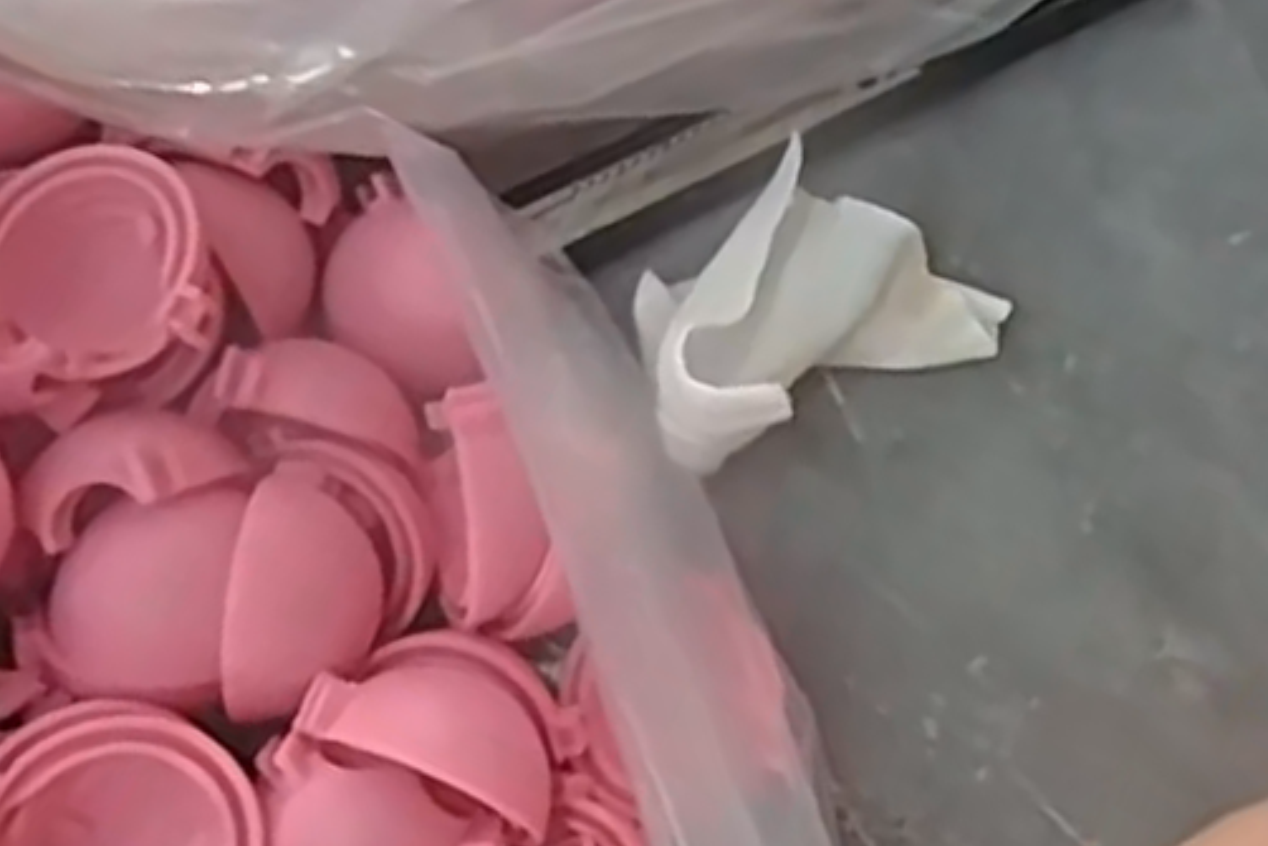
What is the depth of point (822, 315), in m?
0.201
